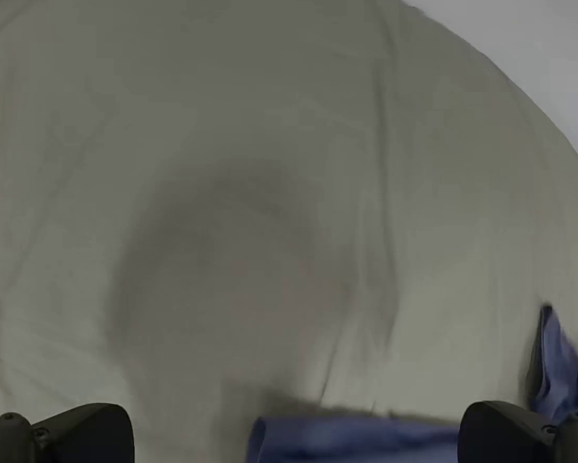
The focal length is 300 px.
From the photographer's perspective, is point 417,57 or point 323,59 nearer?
point 323,59

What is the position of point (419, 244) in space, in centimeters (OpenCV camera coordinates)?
(9.5, 0.8, 20.3)

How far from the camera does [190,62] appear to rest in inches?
8.36

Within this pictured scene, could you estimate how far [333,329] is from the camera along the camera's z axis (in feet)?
0.527

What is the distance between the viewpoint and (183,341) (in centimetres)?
13.6

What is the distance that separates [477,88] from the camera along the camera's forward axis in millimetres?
384

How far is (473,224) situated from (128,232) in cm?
26.5

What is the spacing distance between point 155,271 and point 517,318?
29.3 cm

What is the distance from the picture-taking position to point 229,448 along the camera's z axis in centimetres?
12.1

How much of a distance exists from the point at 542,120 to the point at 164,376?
81.3 centimetres

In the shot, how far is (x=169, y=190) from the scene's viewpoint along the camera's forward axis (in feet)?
0.540

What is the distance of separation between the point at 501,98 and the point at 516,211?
0.941ft

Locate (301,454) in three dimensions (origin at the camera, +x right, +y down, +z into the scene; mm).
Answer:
(6, 118, 129)

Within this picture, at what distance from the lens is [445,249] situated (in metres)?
0.211

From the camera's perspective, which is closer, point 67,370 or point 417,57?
point 67,370

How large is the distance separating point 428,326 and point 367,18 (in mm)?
414

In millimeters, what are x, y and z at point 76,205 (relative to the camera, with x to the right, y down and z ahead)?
(-122, -18, 144)

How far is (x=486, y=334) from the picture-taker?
0.194m

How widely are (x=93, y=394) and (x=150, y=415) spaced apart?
0.031 m

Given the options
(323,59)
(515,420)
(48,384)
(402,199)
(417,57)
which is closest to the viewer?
(515,420)

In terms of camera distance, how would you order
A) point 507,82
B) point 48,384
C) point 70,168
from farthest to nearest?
point 507,82 > point 70,168 > point 48,384

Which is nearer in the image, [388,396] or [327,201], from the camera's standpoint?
[388,396]

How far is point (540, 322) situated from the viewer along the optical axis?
0.737 feet
